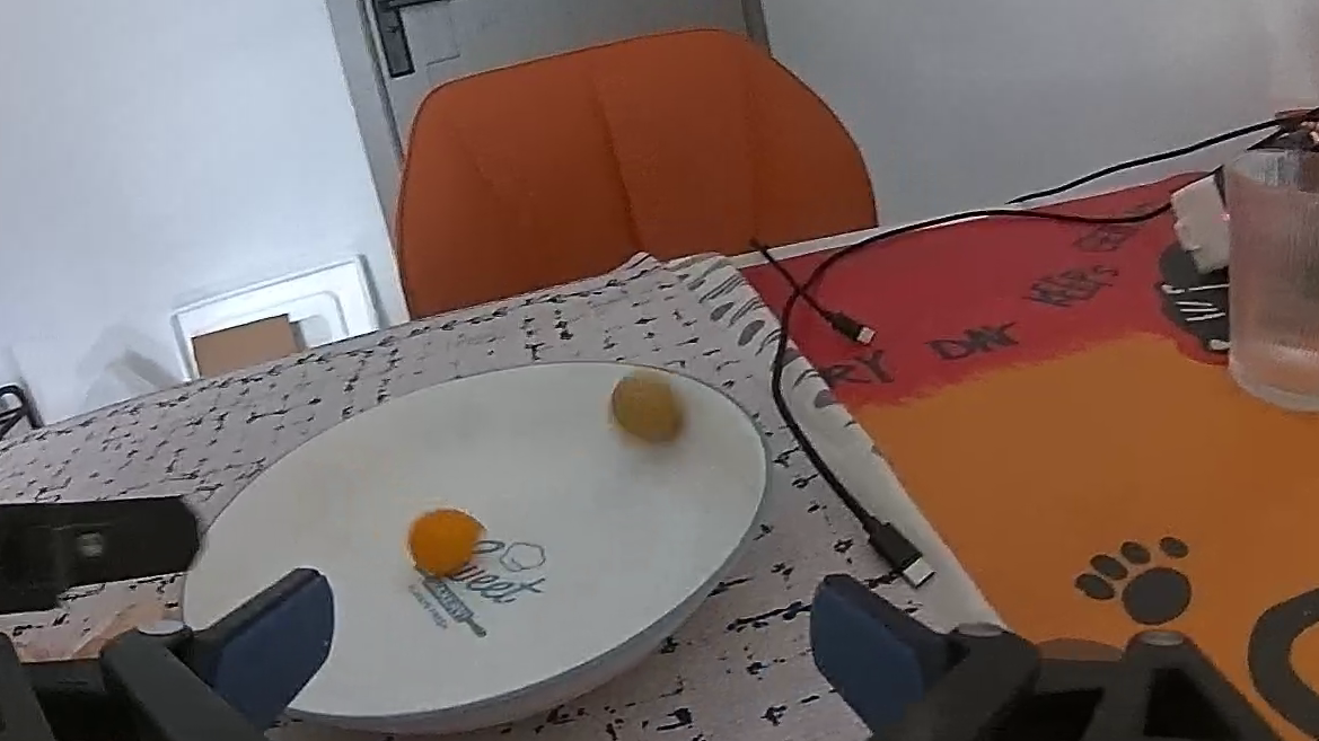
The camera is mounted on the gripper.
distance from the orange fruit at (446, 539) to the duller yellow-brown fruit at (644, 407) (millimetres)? Straight line: 90 millimetres.
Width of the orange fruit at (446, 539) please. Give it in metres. About 0.026 metres.
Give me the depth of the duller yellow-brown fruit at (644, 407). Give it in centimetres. Around 32.2 centimetres.
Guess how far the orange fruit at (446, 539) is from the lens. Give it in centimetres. 30.1 centimetres, roughly.
